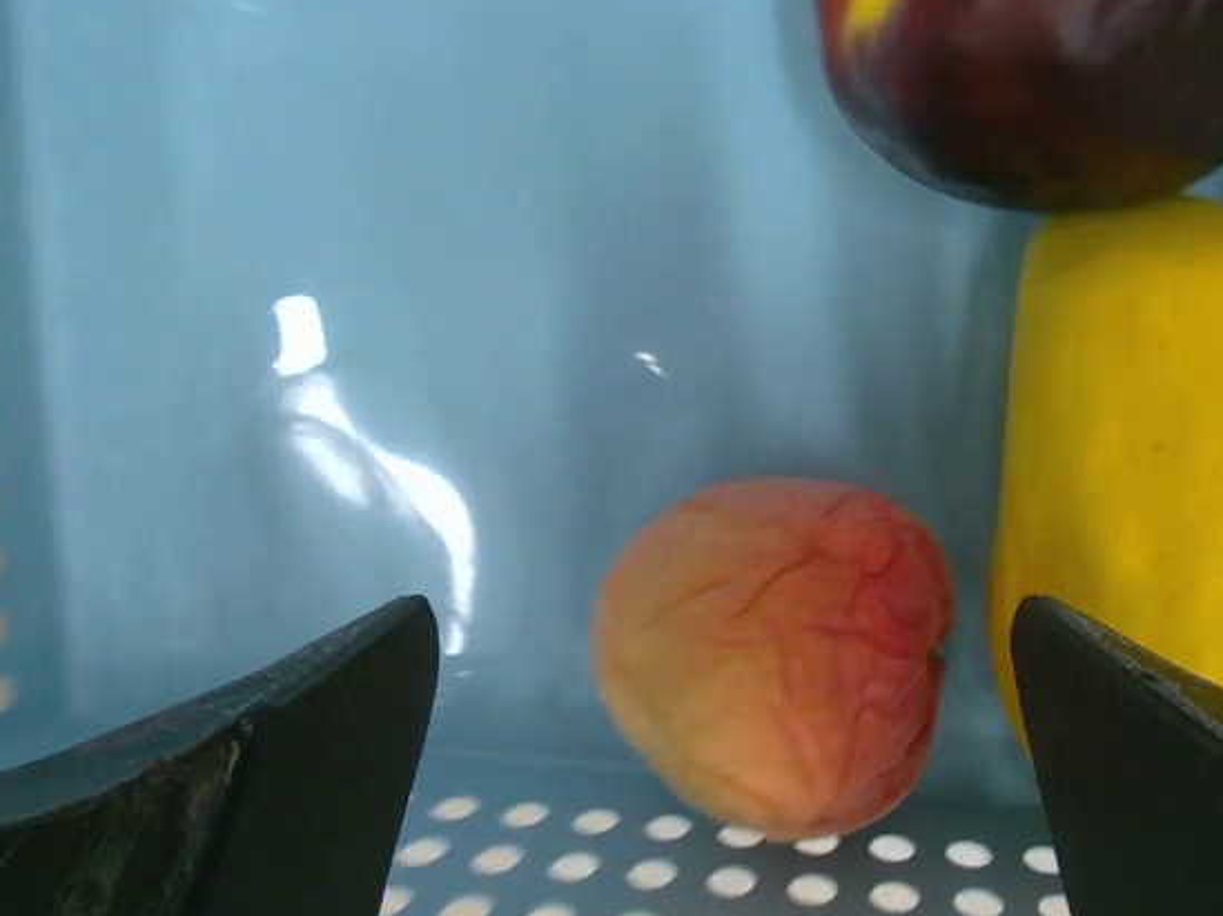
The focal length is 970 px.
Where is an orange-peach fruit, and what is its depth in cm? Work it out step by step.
Location: (778, 649)
Edge pixels: (591, 629), (944, 680)
Apparent size = sqrt((944 - 591)**2 + (680 - 629)**2) = 357 px
Actual size ~ 6.2 cm
Distance = focal length * actual size / apparent size = 970 * 6.2 / 357 = 16.8 cm
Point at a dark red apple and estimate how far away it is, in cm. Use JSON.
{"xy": [1085, 52], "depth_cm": 12.9}
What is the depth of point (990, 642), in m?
0.182
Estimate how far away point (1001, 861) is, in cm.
18.6
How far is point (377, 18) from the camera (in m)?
0.195
